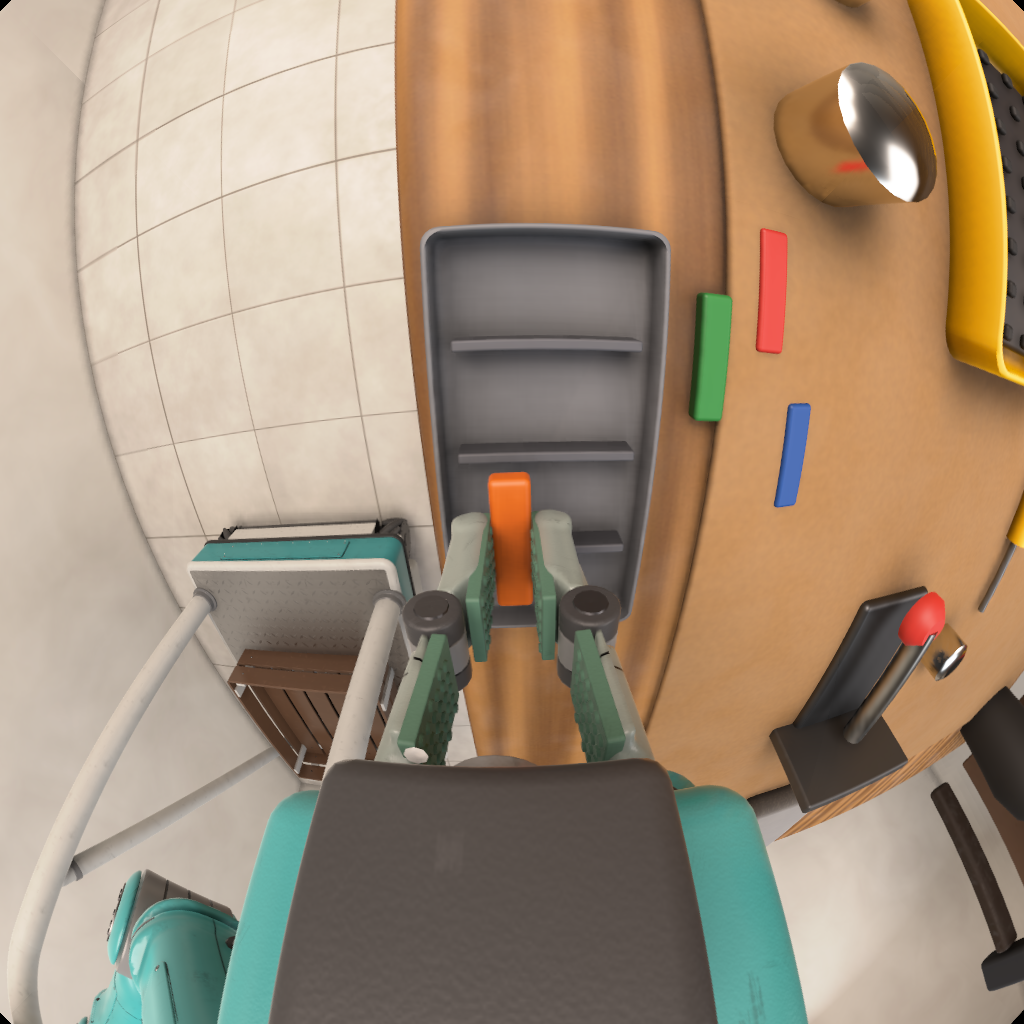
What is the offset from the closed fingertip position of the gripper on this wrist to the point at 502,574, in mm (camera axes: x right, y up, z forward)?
(-3, -4, 10)

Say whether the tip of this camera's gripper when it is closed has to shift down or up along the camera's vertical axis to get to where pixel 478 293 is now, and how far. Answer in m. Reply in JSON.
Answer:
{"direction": "up", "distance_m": 0.093}

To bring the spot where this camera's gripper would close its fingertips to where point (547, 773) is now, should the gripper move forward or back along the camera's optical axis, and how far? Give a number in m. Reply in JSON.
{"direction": "back", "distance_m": 0.104}

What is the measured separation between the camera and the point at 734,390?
150 millimetres

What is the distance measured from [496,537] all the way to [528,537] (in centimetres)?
1.0

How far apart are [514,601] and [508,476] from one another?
4.7cm

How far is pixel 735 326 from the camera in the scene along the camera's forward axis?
0.137 m

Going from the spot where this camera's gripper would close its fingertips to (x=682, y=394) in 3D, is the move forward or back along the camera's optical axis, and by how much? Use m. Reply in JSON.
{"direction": "forward", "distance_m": 0.021}

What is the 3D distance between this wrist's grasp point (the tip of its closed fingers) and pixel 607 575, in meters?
0.074

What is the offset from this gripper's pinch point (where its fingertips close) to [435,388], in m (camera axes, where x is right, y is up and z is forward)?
(-0.026, 0.059, 0.004)

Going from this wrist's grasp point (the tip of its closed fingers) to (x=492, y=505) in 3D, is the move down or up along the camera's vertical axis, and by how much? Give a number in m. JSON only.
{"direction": "up", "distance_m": 0.019}

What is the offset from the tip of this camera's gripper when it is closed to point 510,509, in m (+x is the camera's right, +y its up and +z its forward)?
(-0.001, 0.018, -0.002)

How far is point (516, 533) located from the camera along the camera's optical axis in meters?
0.137

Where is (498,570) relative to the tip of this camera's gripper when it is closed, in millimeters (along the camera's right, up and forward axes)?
(-5, -2, 9)

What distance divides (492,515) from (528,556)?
0.019 metres

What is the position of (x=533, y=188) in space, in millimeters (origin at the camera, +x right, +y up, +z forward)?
(7, 111, 119)

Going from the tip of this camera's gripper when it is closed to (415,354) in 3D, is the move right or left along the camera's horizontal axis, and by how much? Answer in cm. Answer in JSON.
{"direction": "left", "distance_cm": 3.7}

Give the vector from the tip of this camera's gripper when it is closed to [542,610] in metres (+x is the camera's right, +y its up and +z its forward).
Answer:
(0.007, -0.007, -0.029)

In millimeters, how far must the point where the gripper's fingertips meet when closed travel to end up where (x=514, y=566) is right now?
9

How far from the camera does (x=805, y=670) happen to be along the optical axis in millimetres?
240
